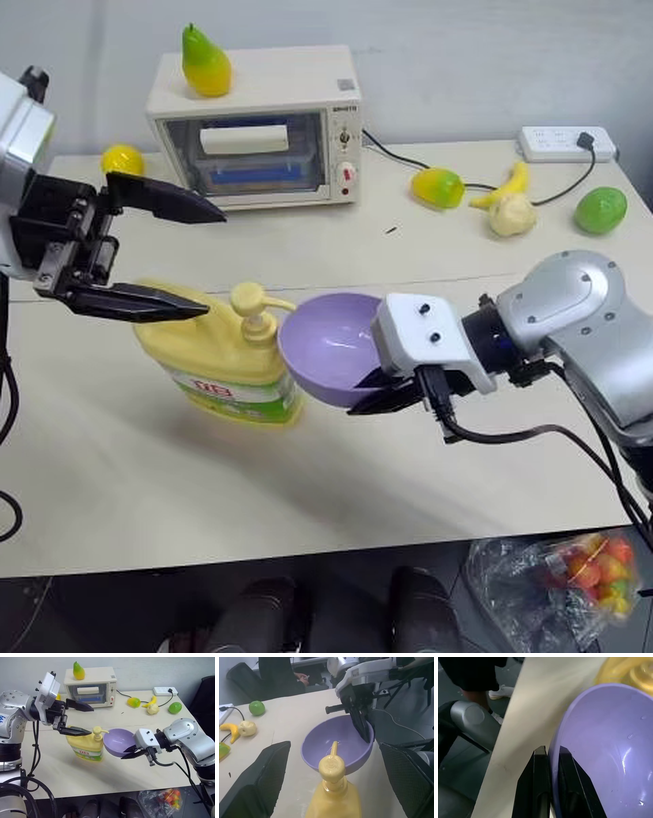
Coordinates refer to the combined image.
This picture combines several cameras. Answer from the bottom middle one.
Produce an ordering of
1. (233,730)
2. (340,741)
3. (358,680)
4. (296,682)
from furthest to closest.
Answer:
(296,682) → (233,730) → (340,741) → (358,680)

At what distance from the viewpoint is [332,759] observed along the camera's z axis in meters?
0.150

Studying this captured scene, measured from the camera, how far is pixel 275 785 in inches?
2.81

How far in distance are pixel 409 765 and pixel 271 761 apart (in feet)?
0.234

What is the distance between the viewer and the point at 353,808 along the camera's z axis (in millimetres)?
156

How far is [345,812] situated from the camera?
154mm

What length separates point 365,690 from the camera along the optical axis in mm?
232

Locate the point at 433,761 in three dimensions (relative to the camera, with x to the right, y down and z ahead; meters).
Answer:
(0.337, 0.075, 0.410)

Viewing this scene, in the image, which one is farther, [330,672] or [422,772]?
[330,672]

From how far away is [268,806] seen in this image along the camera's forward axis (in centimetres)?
6.5

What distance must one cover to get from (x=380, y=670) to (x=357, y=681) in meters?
0.033

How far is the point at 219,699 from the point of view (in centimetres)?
68.5

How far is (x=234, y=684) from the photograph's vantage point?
2.745 ft

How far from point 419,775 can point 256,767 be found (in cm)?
7.8

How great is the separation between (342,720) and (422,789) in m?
0.220

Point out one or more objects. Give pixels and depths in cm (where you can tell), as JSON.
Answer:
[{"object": "pump", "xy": [332, 765], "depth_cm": 14.4}, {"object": "person", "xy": [286, 674]}]

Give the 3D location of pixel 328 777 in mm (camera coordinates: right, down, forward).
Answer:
(2, 42, 140)

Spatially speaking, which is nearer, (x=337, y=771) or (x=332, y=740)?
(x=337, y=771)
